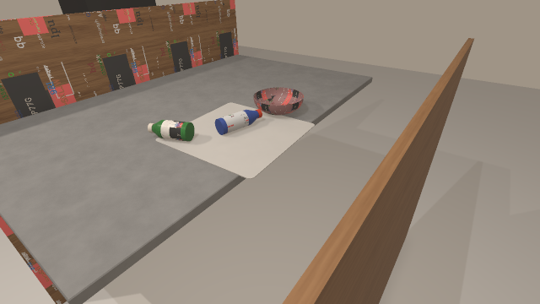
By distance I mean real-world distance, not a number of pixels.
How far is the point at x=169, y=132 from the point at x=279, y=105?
42.9 cm.

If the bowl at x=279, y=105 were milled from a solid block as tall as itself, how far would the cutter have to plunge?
5.1 cm.

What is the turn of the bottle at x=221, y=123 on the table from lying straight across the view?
40 degrees.

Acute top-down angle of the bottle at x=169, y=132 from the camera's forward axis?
76 degrees.

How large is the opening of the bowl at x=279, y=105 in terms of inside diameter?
17.7 cm.

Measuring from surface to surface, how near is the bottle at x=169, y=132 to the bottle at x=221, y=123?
6.5 cm.

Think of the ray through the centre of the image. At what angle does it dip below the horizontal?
32 degrees.

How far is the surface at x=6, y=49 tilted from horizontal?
90 degrees.

